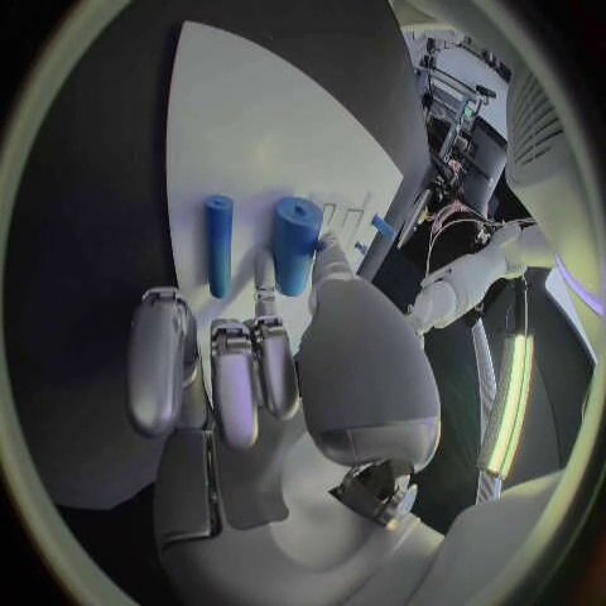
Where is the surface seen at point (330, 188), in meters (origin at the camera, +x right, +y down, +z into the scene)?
(0.030, -0.085, 0.144)

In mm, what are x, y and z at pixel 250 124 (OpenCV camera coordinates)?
(-25, -73, 67)

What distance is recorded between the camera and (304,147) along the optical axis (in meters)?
0.098

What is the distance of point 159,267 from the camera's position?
0.075 m

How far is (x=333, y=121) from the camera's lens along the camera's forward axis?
99mm

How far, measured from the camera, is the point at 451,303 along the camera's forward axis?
299 mm

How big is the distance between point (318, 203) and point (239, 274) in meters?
0.086

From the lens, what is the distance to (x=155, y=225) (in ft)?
0.205

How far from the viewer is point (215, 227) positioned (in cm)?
7.4

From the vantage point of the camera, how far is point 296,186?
11.5cm

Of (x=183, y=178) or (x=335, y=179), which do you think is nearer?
(x=183, y=178)

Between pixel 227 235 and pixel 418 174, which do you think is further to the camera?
pixel 418 174

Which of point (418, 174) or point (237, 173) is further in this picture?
point (418, 174)

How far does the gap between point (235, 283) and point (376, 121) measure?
0.193m

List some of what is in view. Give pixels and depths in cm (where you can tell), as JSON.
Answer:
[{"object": "thinner blue peg", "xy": [220, 244], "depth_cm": 8.0}, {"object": "thick blue cylinder", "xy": [297, 244]}]

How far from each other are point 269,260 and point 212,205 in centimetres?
5.9

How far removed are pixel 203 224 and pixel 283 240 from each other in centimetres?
5.2

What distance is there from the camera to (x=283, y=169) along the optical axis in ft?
0.325
